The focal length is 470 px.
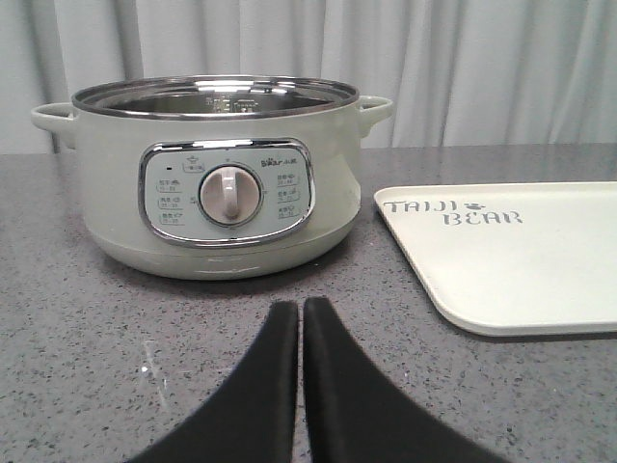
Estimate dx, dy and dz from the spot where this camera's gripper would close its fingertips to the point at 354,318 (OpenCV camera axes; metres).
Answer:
(0.039, 0.045, 0.211)

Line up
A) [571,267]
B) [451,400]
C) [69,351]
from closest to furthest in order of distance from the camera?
[451,400], [69,351], [571,267]

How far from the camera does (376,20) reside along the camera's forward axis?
73.1 centimetres

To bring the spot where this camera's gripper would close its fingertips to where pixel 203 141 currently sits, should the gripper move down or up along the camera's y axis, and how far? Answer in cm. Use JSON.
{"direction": "up", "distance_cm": 7.5}

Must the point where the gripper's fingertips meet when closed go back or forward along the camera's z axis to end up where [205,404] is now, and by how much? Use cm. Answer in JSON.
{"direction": "back", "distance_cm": 4.7}

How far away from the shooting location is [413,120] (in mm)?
773

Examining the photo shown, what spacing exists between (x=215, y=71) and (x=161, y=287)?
0.465 meters

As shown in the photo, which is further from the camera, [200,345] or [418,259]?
[418,259]

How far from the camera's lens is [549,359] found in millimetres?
292

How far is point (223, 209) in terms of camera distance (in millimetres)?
315

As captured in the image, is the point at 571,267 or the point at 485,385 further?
the point at 571,267

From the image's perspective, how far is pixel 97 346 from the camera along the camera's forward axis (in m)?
0.306

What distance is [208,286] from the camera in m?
0.372

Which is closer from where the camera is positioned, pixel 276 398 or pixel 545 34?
pixel 276 398

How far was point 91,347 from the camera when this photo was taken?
30.5cm

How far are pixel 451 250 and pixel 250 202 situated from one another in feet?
0.643

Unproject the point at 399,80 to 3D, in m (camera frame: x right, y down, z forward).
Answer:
(0.161, -0.205, 0.755)

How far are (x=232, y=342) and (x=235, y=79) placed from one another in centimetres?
31.3

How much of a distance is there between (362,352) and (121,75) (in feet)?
2.389

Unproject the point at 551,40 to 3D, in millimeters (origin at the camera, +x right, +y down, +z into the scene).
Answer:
(401, -268, 759)

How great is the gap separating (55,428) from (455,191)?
0.455 m

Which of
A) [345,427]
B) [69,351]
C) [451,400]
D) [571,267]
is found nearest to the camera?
[345,427]

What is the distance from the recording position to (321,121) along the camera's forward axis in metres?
0.342

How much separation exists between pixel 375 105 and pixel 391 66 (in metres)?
0.321

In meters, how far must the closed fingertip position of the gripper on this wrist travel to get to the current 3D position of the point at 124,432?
0.171

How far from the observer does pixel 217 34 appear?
0.728 metres

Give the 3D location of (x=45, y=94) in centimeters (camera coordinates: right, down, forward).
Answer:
(-38.5, -17.8, 73.6)
